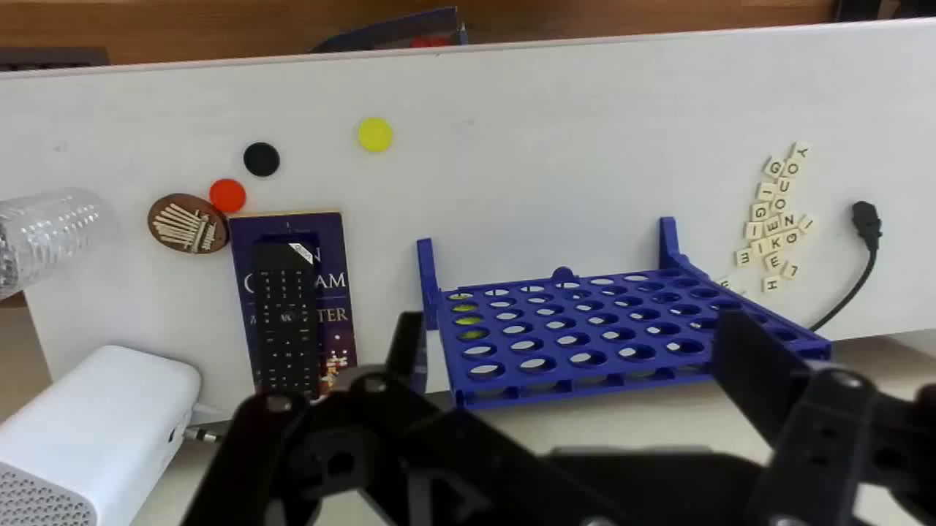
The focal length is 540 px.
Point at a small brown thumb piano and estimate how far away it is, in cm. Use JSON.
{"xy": [187, 224], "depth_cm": 50.2}
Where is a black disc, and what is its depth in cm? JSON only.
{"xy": [261, 159], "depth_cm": 51.2}
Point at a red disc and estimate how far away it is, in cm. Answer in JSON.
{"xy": [227, 194], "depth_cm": 51.7}
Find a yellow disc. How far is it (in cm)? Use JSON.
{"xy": [374, 134], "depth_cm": 52.3}
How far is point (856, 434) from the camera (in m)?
0.091
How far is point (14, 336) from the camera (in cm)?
55.0
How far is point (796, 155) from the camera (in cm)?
59.3
